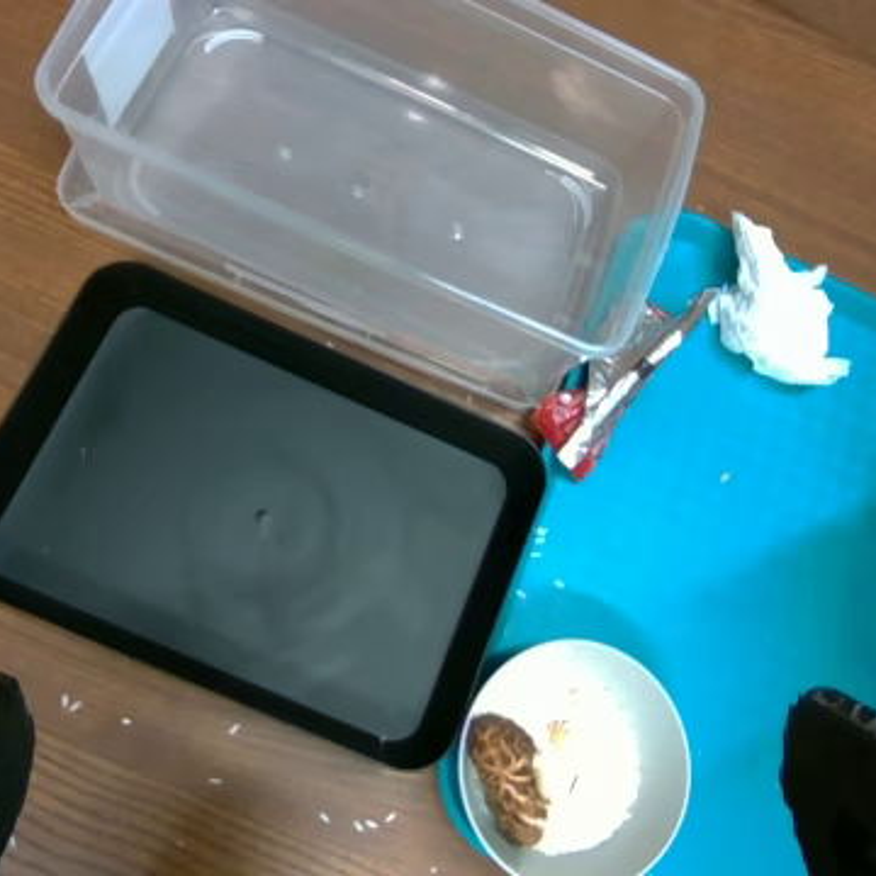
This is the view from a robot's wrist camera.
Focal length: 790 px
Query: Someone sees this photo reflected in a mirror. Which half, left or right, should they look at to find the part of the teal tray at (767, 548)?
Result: Left.
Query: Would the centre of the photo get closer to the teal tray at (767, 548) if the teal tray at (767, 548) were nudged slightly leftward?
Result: Yes.
